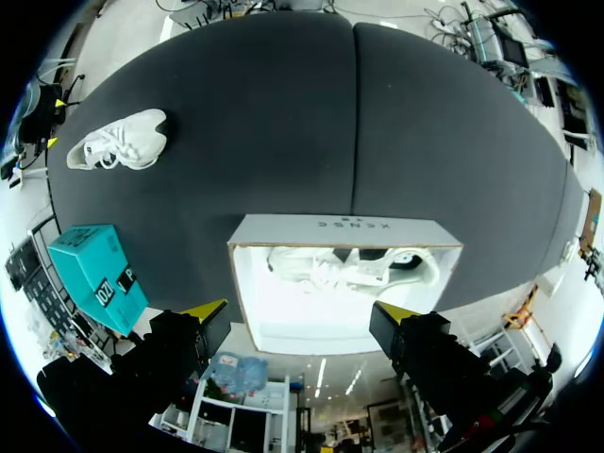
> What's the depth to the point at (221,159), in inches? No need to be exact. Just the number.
12
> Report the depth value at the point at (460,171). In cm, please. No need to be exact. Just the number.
30
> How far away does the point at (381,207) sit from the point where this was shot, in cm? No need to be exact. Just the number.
34
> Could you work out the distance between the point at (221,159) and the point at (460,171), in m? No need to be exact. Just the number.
0.46
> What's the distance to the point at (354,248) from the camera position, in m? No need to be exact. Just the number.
0.27
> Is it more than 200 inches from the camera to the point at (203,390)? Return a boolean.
False
